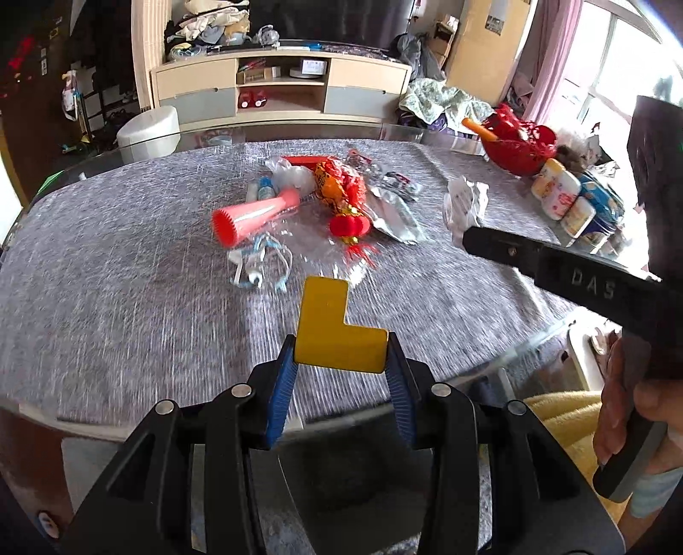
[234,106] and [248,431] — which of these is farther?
[234,106]

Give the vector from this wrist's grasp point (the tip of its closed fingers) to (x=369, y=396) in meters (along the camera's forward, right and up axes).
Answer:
(0.046, 0.020, -0.053)

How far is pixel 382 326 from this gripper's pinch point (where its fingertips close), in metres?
0.090

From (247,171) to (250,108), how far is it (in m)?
1.317

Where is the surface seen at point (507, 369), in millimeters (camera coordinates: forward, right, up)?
(613, 473, -270)

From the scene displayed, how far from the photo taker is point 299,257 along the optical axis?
240mm

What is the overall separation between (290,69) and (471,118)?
1165 millimetres

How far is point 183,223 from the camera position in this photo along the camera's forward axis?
0.249 m

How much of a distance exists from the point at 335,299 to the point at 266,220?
0.150 meters

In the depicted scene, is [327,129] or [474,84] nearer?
[327,129]

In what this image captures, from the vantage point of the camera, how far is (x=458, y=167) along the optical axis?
43.8 cm

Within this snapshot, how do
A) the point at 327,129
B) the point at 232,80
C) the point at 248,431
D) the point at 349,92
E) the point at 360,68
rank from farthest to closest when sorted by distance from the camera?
the point at 349,92 → the point at 360,68 → the point at 232,80 → the point at 327,129 → the point at 248,431

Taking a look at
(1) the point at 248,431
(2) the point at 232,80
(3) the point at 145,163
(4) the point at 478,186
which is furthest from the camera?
(2) the point at 232,80

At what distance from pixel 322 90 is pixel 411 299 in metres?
1.518

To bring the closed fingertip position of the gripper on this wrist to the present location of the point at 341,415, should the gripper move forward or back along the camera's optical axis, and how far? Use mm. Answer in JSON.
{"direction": "forward", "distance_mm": 37}

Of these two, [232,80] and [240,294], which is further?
[232,80]

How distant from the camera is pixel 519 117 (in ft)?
4.309

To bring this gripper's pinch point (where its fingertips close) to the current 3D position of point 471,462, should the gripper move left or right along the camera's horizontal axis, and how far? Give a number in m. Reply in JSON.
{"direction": "right", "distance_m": 0.032}

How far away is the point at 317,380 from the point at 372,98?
5.255 feet

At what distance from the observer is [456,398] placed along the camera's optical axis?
0.232 ft

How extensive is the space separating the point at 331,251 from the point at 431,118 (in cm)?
151.6

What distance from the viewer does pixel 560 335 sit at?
2.346ft

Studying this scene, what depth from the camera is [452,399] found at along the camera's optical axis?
0.070 metres

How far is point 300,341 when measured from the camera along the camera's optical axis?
0.109 meters

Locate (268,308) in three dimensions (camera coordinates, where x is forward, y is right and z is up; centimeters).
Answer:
(20.8, -6.0, -2.7)

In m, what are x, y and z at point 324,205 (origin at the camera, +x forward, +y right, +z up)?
(0.272, -0.019, 0.074)

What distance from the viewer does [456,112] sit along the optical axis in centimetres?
130.7
